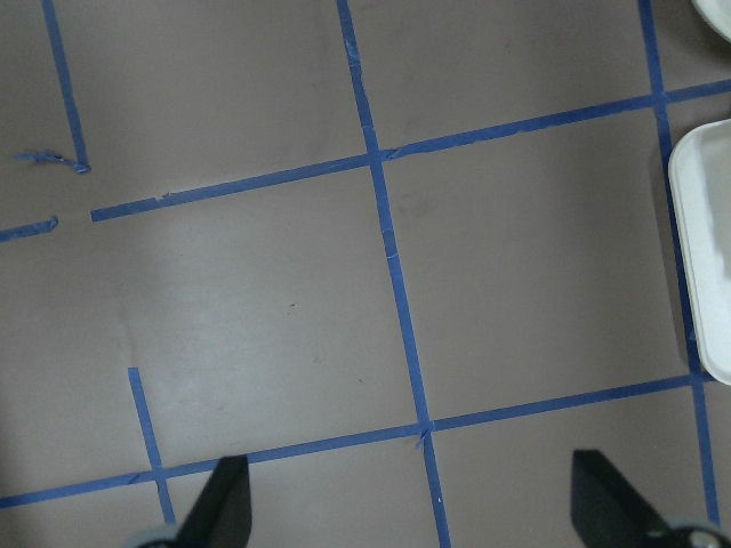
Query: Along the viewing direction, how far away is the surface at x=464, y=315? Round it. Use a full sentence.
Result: Seen from the camera, the surface at x=464, y=315 lies at a depth of 46 centimetres.
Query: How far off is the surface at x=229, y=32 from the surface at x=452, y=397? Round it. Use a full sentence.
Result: From the surface at x=452, y=397 to the surface at x=229, y=32 it is 37 centimetres.
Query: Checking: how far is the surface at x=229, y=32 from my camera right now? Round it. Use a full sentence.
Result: As far as I can tell, the surface at x=229, y=32 is 44 centimetres from the camera.
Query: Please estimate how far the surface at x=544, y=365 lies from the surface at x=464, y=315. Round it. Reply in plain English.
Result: Straight-line distance, the surface at x=544, y=365 to the surface at x=464, y=315: 8 centimetres.
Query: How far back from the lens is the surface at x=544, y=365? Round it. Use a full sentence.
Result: The surface at x=544, y=365 sits 46 centimetres from the camera.
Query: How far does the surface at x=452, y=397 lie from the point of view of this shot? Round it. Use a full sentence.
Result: The distance between the camera and the surface at x=452, y=397 comes out to 47 centimetres.
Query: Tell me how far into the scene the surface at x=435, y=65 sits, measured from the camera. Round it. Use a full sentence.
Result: From the viewpoint of this photo, the surface at x=435, y=65 is 44 centimetres away.
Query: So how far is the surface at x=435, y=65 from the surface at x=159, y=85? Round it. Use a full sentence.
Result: The distance of the surface at x=435, y=65 from the surface at x=159, y=85 is about 23 centimetres.
